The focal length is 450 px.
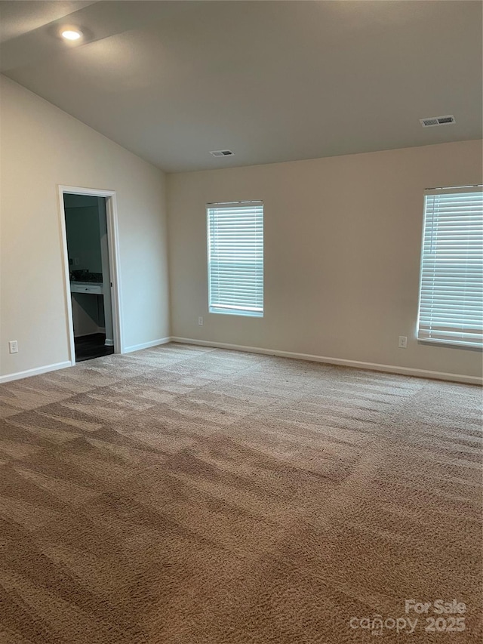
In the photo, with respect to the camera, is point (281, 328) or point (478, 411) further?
point (281, 328)

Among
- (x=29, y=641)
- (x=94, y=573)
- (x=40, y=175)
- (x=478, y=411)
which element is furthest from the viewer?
(x=40, y=175)

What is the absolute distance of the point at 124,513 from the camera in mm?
2539

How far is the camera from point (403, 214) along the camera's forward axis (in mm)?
4918

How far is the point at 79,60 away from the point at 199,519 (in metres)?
4.08

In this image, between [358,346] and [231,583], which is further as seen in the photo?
[358,346]

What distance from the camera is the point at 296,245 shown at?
568 cm

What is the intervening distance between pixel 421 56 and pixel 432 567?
3.48 m

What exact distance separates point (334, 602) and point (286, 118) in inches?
167

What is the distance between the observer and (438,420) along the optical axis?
384 cm

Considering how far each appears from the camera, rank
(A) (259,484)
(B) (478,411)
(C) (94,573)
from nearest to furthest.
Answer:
(C) (94,573) → (A) (259,484) → (B) (478,411)

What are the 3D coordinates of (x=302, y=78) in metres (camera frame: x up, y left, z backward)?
(2.13, -0.53, -3.92)

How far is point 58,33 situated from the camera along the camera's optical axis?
3234 millimetres

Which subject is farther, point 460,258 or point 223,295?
point 223,295

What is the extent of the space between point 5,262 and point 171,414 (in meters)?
2.50

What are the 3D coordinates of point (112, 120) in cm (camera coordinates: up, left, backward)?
(235, 150, -525)

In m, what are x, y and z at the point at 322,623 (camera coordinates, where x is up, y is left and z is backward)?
(-1.22, -0.33, -1.82)

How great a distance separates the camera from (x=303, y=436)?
11.6 ft

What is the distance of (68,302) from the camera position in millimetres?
5445

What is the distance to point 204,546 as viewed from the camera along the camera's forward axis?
7.45 ft

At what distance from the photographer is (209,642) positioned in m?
1.73

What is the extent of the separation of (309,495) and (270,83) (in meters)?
3.48

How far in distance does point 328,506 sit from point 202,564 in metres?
0.83
